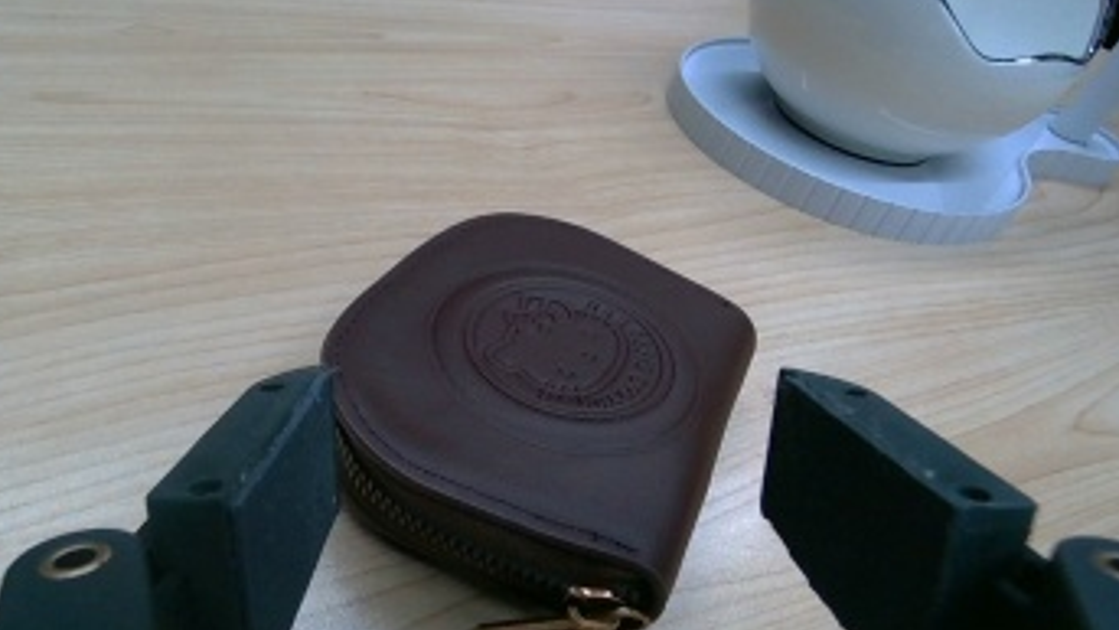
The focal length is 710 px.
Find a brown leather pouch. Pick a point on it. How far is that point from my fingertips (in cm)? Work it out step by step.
Where the fingertips would meet: at (546, 423), depth ≈ 11.4 cm
Brown leather pouch: at (539, 360), depth ≈ 15.7 cm
Forward = object depth − fingertip depth = 15.7 − 11.4 = 4.3 cm
Right of the fingertips ≈ 0.2 cm
Down from the fingertips ≈ -1.1 cm
Straight-line distance = √(forward² + right² + down²) = √(4.3² + 0.2² + (-1.1)²) = 4.4 cm
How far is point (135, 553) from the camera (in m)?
0.065
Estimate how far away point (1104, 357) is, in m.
0.257
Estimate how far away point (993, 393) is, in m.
0.231
